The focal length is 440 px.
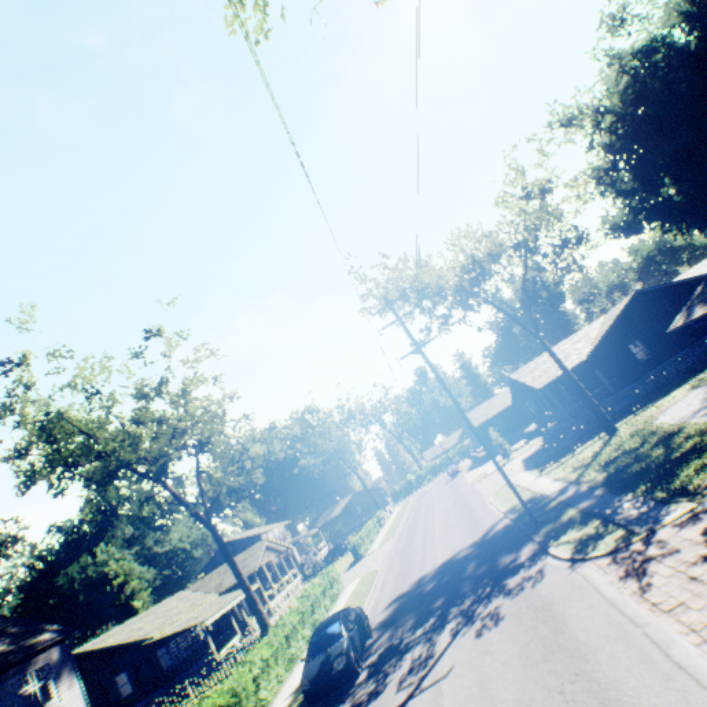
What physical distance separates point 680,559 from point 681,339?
29.6 metres

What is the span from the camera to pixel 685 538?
32.4 feet

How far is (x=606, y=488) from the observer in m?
16.8

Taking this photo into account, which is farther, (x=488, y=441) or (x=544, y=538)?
(x=488, y=441)

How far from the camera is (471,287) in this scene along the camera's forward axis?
31921 mm

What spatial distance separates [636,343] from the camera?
138 feet

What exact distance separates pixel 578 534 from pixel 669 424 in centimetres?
933

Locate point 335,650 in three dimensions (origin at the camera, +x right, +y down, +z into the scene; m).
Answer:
(-0.55, 10.18, 15.29)

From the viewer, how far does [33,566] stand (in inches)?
2828

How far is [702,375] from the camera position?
2542cm

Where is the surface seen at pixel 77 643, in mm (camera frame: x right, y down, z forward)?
(-40050, 42395, 67503)

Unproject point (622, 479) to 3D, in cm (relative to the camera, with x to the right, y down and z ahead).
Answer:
(1045, 489, 1644)

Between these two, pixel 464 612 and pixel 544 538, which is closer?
pixel 464 612

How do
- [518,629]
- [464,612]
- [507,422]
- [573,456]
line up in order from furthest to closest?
[507,422], [573,456], [464,612], [518,629]

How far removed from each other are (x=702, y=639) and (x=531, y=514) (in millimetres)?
11484

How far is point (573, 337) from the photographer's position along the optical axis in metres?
37.9

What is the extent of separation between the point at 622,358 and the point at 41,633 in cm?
3988

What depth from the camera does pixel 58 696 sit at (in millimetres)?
21788

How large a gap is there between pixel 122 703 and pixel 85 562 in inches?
1589

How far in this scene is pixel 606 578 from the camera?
10594 millimetres

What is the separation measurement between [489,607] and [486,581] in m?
2.38

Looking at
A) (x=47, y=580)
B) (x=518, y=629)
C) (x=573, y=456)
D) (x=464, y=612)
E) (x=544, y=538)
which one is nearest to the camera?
(x=518, y=629)

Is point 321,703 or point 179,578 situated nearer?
point 321,703
